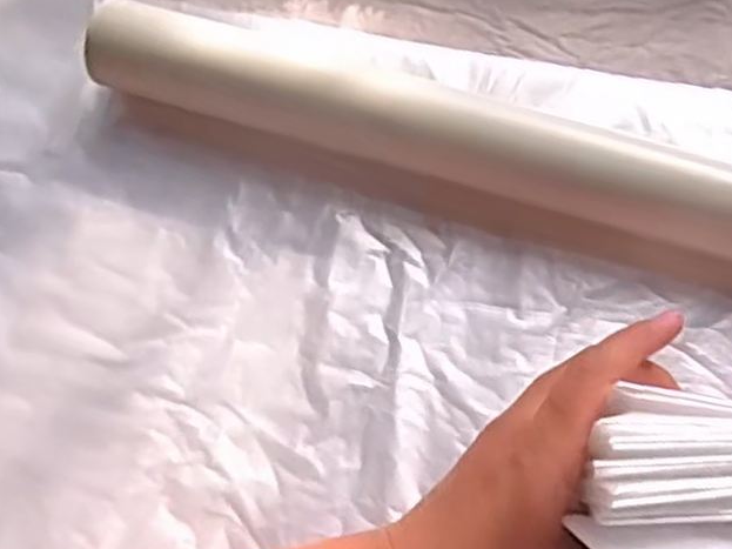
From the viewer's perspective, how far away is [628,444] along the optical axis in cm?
28.2

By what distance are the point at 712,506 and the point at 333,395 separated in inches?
6.52

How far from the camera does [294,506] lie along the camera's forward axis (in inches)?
14.59

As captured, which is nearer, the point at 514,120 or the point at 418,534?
the point at 418,534

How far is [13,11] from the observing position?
1.525 feet

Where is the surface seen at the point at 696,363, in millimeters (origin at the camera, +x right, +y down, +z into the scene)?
(141, 38, 376)

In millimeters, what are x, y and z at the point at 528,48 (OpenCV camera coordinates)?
(80, -108, 440)

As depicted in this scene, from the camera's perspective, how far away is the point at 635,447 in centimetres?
28.2

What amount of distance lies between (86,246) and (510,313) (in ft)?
0.604

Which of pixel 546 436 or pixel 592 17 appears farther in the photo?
pixel 592 17

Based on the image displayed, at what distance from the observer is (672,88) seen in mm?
422

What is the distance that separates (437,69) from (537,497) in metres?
0.219

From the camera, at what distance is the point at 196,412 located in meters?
0.389

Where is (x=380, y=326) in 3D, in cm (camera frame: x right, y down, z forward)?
(0.8, 2.2, 39.5)

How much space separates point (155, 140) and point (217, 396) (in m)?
0.123

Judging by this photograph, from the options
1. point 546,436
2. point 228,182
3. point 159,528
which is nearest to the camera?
point 546,436

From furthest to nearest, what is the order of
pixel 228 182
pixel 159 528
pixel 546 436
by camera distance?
1. pixel 228 182
2. pixel 159 528
3. pixel 546 436

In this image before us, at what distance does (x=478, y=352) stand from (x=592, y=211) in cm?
8.0

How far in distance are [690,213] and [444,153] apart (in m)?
0.110

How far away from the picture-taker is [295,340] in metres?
0.396

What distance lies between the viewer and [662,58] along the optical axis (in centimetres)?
43.3

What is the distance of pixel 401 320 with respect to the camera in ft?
1.292

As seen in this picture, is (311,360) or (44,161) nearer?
(311,360)
